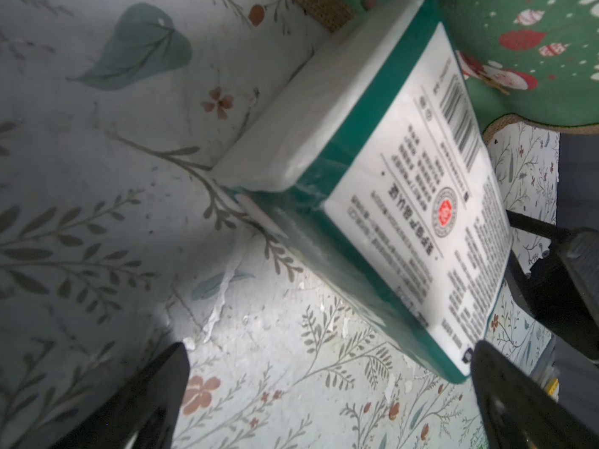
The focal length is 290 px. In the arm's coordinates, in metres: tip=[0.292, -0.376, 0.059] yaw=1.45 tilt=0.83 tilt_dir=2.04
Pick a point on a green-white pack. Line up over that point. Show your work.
Green-white pack: at (358, 168)
Going straight down, the gripper lands at: (268, 315)
Error right in the picture ≈ -0.008 m, ignoring height (the point only appears right of the landing spot because of the viewpoint)
Error up in the picture ≈ 0.057 m
Picture right, in the arm's axes = (cos(yaw), sin(yaw)) = (cos(1.45), sin(1.45)) = (0.121, 0.993)
Picture up, in the arm's axes = (-sin(yaw), cos(yaw)) = (-0.993, 0.121)
Move = error right × picture right + error up × picture up = -0.008 × (0.121, 0.993) + 0.057 × (-0.993, 0.121) = (-0.058, -0.001) m
Goal = tip + move = (0.292, -0.376) + (-0.058, -0.001) = (0.234, -0.377) m
Distance to move = √((-0.058)² + (-0.001)²) = 0.058 m
Lined up to begin with (within 0.02 m)? 0.058 ≥ 0.02, so no
